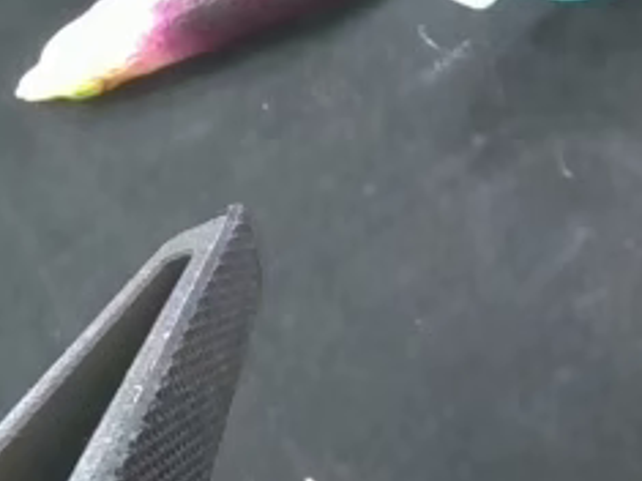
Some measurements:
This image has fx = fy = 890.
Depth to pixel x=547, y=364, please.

roughly 26.6 centimeters

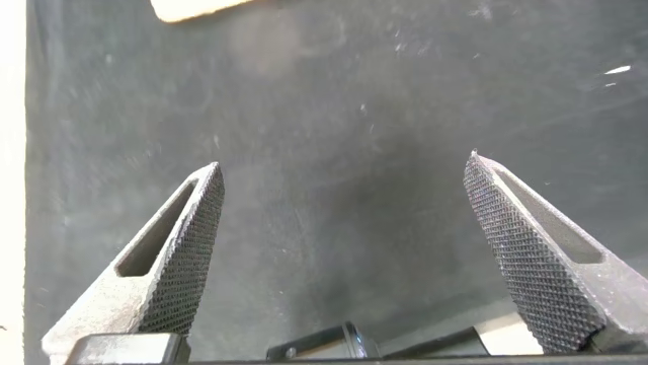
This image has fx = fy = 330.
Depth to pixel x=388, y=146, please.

roughly 36.2 centimeters

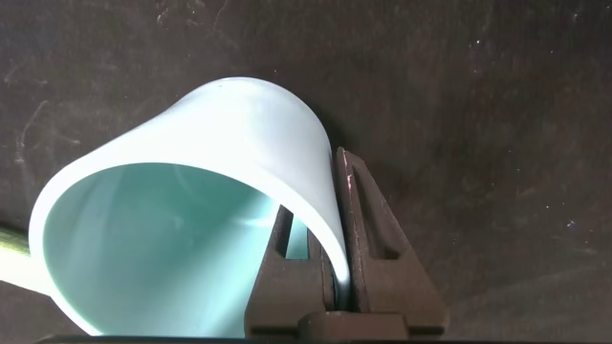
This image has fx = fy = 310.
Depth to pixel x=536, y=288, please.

roughly 19.7 centimeters

